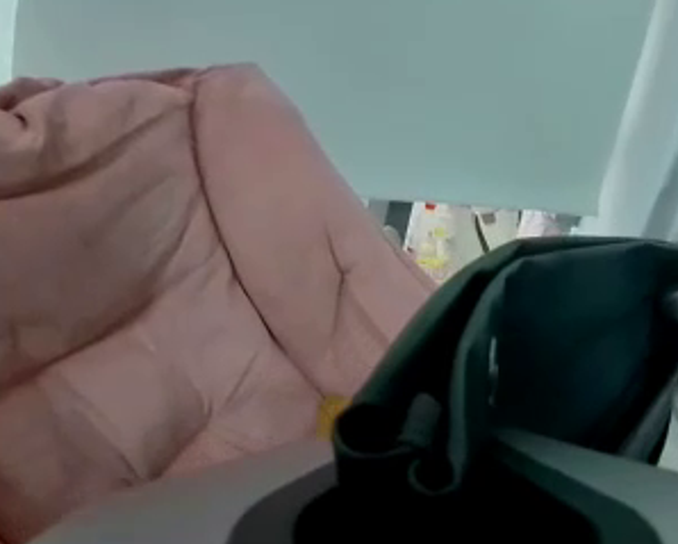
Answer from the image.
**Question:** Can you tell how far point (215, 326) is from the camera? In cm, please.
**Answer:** It's roughly 39.8 cm from the lens.

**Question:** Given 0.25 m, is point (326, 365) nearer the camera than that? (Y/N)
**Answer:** N.

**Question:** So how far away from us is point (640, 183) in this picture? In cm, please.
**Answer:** It's roughly 94.3 cm from the lens.

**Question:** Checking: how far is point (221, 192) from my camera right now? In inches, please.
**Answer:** 16.5 in, roughly.

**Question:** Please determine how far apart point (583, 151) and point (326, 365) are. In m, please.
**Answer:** Somewhere around 1.127 m.

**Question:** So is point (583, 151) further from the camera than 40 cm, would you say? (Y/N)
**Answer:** Y.

